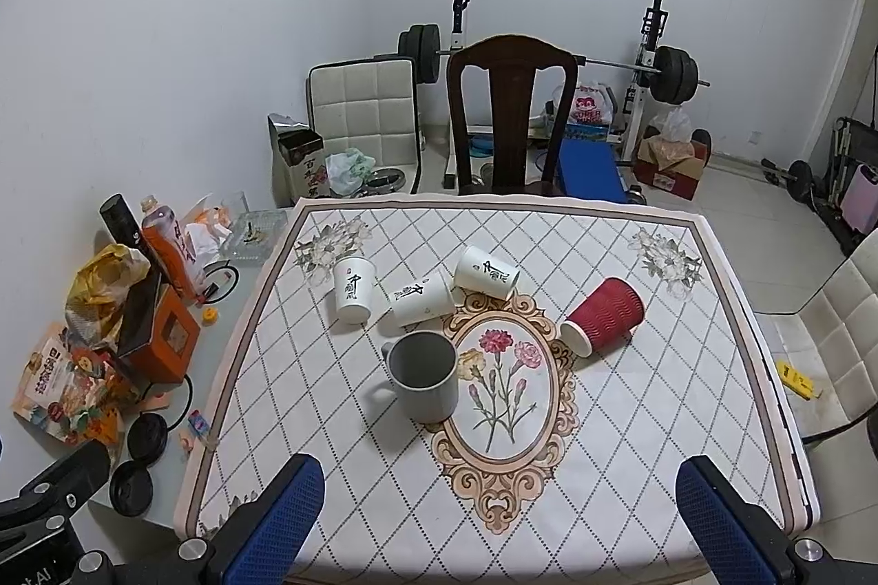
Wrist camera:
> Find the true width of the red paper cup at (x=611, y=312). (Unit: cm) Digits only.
8
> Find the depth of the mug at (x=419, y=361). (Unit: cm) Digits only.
53
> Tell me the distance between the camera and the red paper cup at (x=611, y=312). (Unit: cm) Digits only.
59
